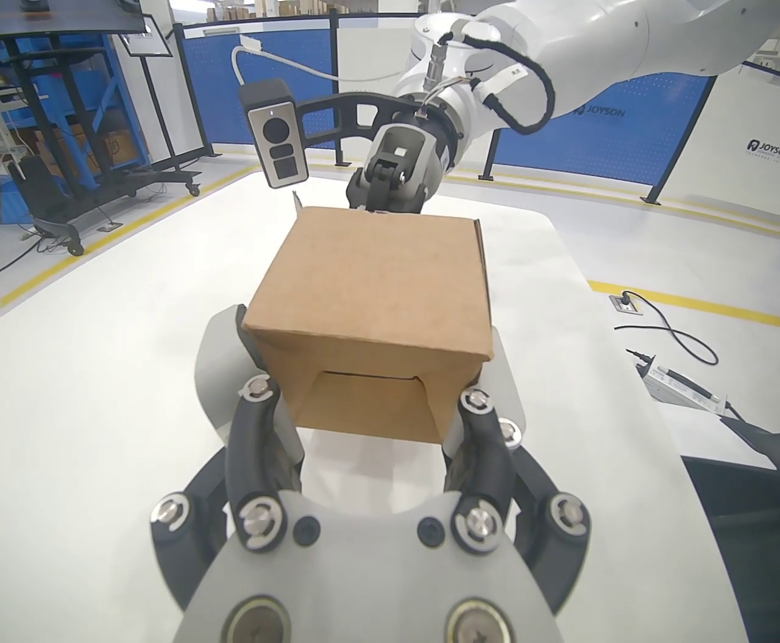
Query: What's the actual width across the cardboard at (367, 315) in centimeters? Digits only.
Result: 7.9
